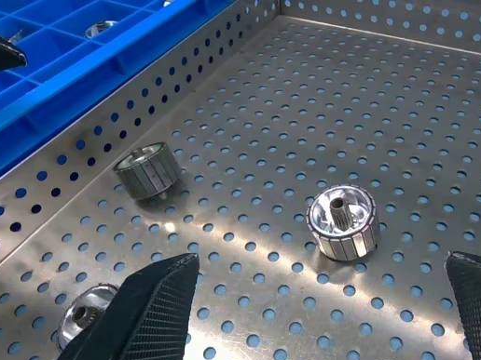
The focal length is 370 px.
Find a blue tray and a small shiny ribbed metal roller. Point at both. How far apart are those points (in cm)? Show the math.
Blue tray: pixel (73, 70), depth ≈ 25.5 cm
Small shiny ribbed metal roller: pixel (149, 169), depth ≈ 23.6 cm
Offset across the image ≈ 9.5 cm
Depth offset = 25.5 − 23.6 = 1.9 cm
Straight-line distance = √(offset across the image² + depth offset²) = √(9.5² + 1.9²) = 9.7 cm
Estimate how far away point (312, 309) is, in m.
0.20
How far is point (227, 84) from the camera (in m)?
0.34
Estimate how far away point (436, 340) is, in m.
0.19
